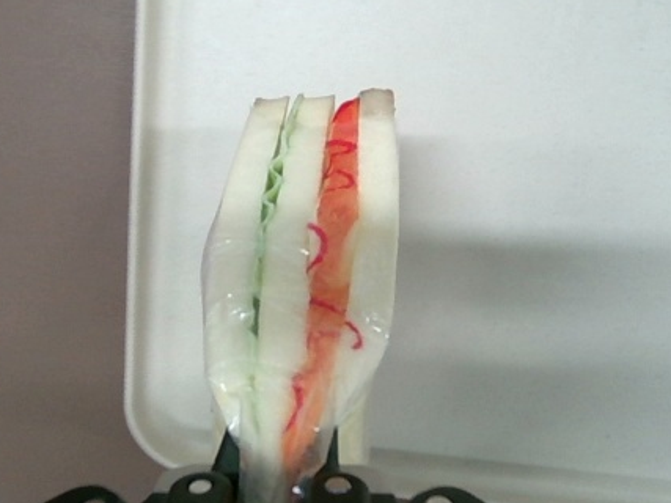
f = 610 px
Depth to the tray at 580,96, please. I need it in cm. Format: JSON
Answer:
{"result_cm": 26.0}
Point 41,175 and the tray at 580,96: distance (cm)? Format: JSON
Answer:
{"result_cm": 24.3}
What depth does the camera see point 41,175 at (cm)? Format: JSON
Answer:
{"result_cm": 27.9}
Please report the distance between the lens and point 665,128. I need it in cm. Format: JSON
Answer:
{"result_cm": 26.1}
depth from camera for point 36,491
I need it in cm. Format: JSON
Answer:
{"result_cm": 31.3}
Depth to point 586,456, please. I need it in cm. Format: JSON
Answer:
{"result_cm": 29.3}
So how far away from us is point 456,338 in this picture (cm)? Format: JSON
Answer:
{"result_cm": 28.4}
